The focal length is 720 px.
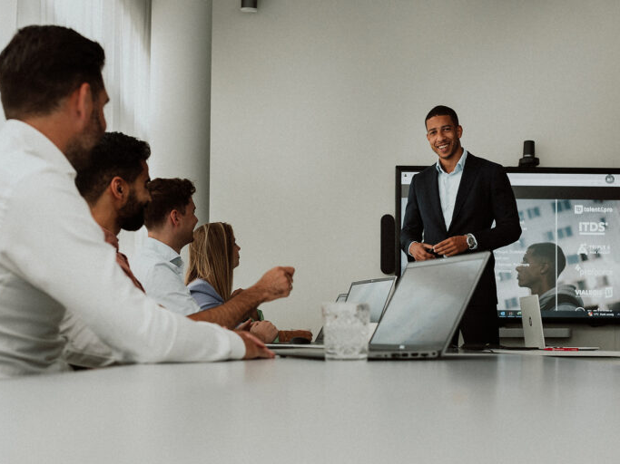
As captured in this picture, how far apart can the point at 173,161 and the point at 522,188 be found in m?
2.38

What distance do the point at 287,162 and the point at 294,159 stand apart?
57 millimetres

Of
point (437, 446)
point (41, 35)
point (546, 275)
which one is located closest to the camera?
point (437, 446)

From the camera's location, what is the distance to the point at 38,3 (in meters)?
2.95

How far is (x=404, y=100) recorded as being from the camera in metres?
5.22

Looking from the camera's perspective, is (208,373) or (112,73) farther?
(112,73)

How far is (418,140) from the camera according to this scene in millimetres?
5167

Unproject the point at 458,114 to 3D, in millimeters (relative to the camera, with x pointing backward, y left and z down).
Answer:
(-5198, -1077, -851)

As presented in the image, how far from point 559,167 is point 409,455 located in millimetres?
4949

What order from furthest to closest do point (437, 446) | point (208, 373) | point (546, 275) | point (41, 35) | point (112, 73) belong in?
point (546, 275)
point (112, 73)
point (41, 35)
point (208, 373)
point (437, 446)

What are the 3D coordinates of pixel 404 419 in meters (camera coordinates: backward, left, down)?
(-0.62, -0.08, 0.16)

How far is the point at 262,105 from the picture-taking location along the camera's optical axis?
522cm

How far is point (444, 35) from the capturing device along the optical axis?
208 inches

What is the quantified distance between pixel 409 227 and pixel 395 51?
6.80 ft

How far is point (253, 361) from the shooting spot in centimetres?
130

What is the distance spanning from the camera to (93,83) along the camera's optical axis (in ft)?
4.61

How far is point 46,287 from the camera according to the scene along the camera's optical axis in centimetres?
109

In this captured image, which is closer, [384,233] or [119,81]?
[119,81]

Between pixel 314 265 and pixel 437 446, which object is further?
pixel 314 265

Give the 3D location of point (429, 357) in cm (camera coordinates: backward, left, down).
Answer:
(-136, -23, 24)

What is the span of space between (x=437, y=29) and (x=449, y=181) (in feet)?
6.65

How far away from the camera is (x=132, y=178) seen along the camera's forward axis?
215 cm

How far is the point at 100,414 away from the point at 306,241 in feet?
14.8
